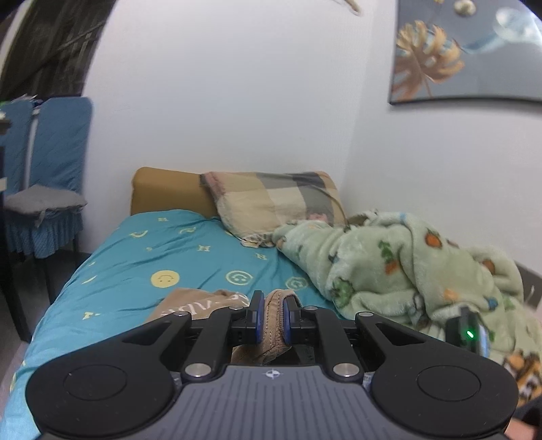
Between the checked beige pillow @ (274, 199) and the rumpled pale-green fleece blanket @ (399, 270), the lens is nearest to the rumpled pale-green fleece blanket.
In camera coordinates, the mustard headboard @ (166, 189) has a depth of 103.6 cm.
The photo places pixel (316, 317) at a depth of 9.7 cm.
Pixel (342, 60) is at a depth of 118.1 cm.
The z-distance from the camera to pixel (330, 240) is 70.0 cm.
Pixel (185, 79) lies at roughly 102.2 cm from the camera.
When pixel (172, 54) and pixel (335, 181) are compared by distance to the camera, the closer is pixel (172, 54).
